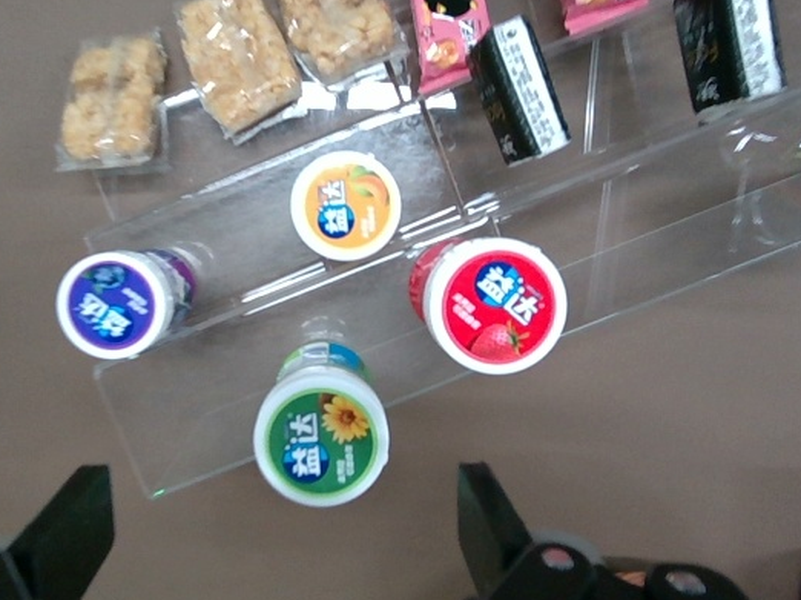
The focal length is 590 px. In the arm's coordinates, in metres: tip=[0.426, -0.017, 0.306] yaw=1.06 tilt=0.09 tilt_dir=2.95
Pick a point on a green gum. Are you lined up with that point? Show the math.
Green gum: pixel (321, 438)
Going straight down, the gripper lands at: (310, 392)
Offset right in the picture ≈ 0.004 m
Offset up in the picture ≈ -0.019 m
Picture right, in the arm's axes = (cos(yaw), sin(yaw)) = (cos(1.06), sin(1.06)) = (0.489, 0.872)
Picture up, in the arm's axes = (-sin(yaw), cos(yaw)) = (-0.872, 0.489)
Move = offset right × picture right + offset up × picture up = 0.004 × (0.489, 0.872) + (-0.019) × (-0.872, 0.489) = (0.019, -0.006) m
Goal = tip + move = (0.426, -0.017) + (0.019, -0.006) = (0.445, -0.023) m
Length of the move = √(0.019² + (-0.006)²) = 0.01992 m
Lined up (within 0.02 m)? 0.01992 < 0.02, so yes
